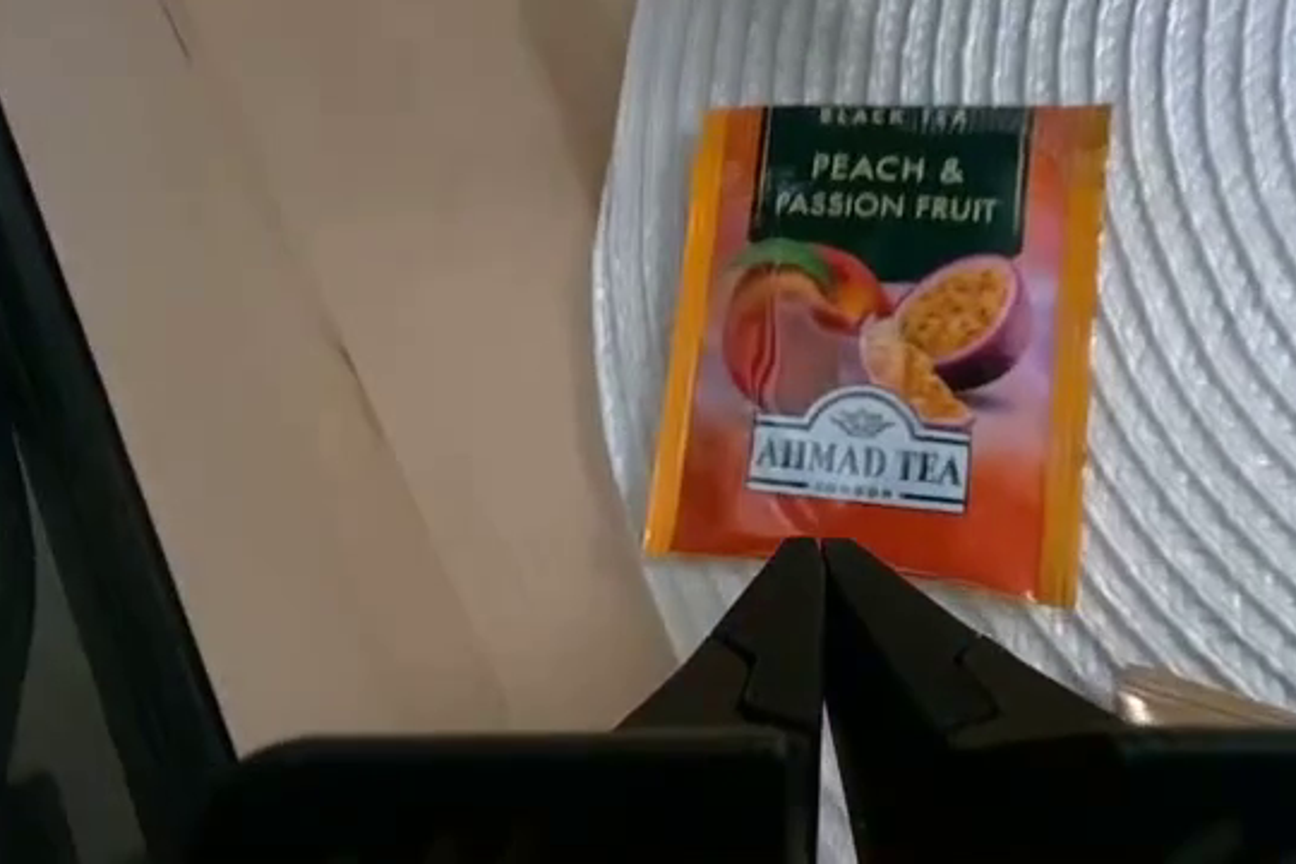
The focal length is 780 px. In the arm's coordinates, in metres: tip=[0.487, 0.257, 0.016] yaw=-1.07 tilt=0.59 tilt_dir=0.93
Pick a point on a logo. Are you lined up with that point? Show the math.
Logo: at (850, 452)
Going straight down, the gripper lands at: (839, 567)
Gap right in the picture ~ 0.002 m
Gap up in the picture ~ 0.017 m
Picture right, in the arm's axes = (cos(yaw), sin(yaw)) = (cos(-1.07), sin(-1.07)) = (0.480, -0.877)
Picture up, in the arm's axes = (-sin(yaw), cos(yaw)) = (0.877, 0.480)
Move = gap right * picture right + gap up * picture up = 0.002 * (0.480, -0.877) + 0.017 * (0.877, 0.480) = (0.016, 0.006) m
New position = tip + move = (0.487, 0.257) + (0.016, 0.006) = (0.503, 0.263) m
Length of the move = sqrt(0.016**2 + 0.006**2) = 0.017 m
Lined up (within 0.02 m)? 0.017 < 0.02, so yes
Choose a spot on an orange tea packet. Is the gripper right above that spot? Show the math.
Orange tea packet: at (877, 375)
Going straight down, the gripper lands at: (839, 567)
Gap right in the picture ~ 0.006 m
Gap up in the picture ~ 0.028 m
Picture right, in the arm's axes = (cos(yaw), sin(yaw)) = (cos(-1.07), sin(-1.07)) = (0.480, -0.877)
Picture up, in the arm's axes = (-sin(yaw), cos(yaw)) = (0.877, 0.480)
Move = gap right * picture right + gap up * picture up = 0.006 * (0.480, -0.877) + 0.028 * (0.877, 0.480) = (0.027, 0.008) m
New position = tip + move = (0.487, 0.257) + (0.027, 0.008) = (0.514, 0.265) m
Length of the move = sqrt(0.027**2 + 0.008**2) = 0.028 m
Lined up (within 0.02 m)? 0.028 >= 0.02, so no
